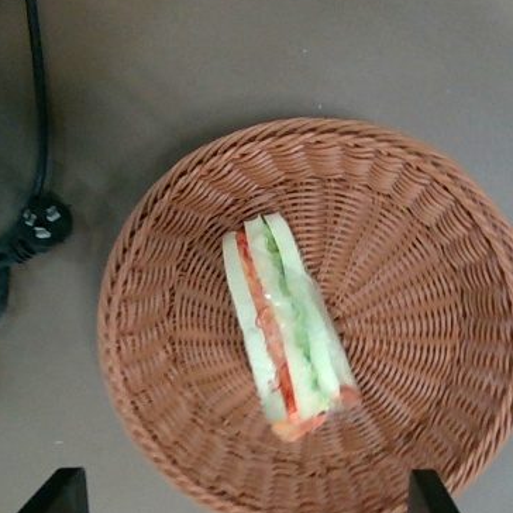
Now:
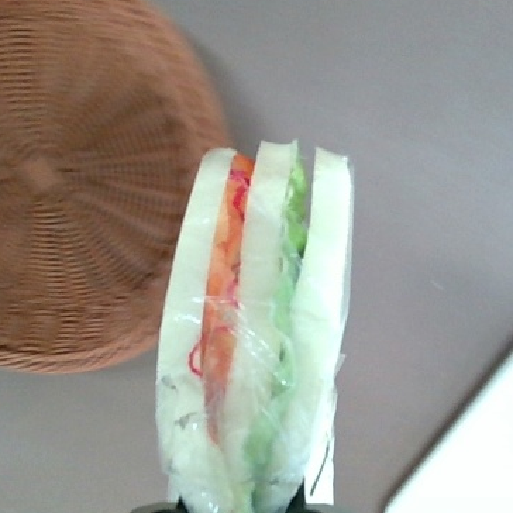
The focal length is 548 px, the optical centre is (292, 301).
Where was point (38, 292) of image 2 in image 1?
[252, 435]
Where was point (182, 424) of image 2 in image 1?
moved
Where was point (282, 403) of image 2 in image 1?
moved
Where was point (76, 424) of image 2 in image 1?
out of view
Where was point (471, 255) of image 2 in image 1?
out of view
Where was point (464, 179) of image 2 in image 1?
out of view
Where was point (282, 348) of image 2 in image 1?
moved
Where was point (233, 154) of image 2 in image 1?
moved
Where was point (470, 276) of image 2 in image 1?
out of view
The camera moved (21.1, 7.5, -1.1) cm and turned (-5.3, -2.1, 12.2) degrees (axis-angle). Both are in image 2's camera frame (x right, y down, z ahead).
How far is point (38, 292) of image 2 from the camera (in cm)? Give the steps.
Same point in image 1: (252, 435)
Lens distortion: small
With the camera's turn undone = (252, 435) rotated by (5.3, 2.1, -12.2) degrees = (296, 386)
Parallax in x = 296 - 38 = 258 px
Pixels from centre = 296 - 292 = 4 px
Depth = (focal length * move right - pixels from centre * move ahead) / parallax = (548 * 21.1 - 4 * (-1.1)) / 258 = (11562.8 - (-4.4)) / 258 = 11567.2 / 258 = 44.8 cm
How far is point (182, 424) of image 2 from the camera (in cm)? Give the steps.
Same point in image 1: it moved, so can't triangulate
Depth by eye ~ 12.0 cm
